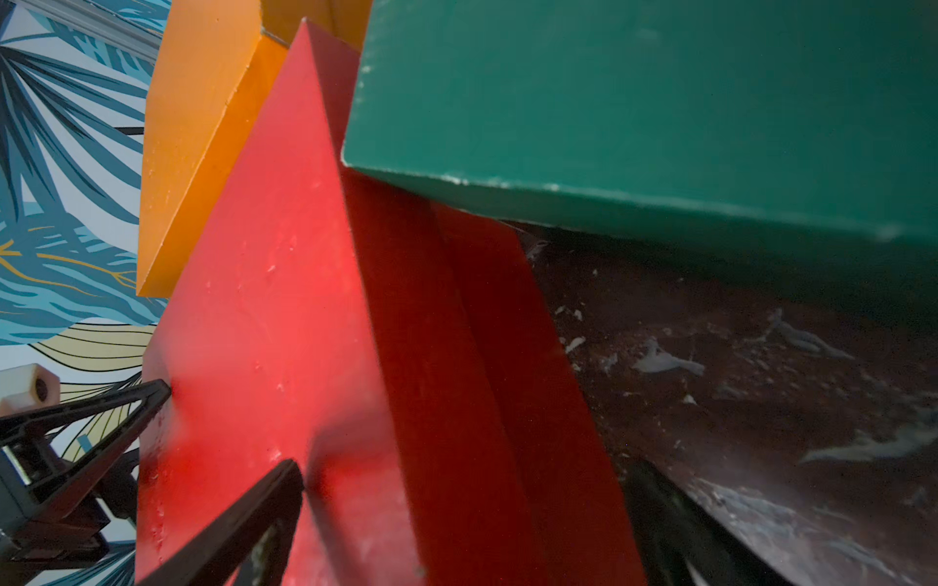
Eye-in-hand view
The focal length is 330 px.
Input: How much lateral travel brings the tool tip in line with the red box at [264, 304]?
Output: Left: 7.7 centimeters.
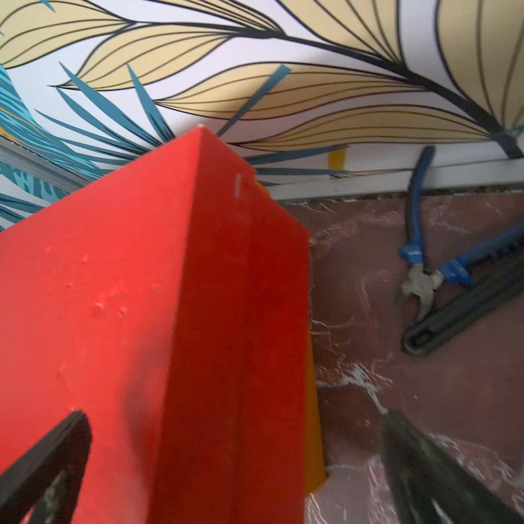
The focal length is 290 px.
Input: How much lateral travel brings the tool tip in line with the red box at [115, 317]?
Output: Left: 5.4 centimeters.
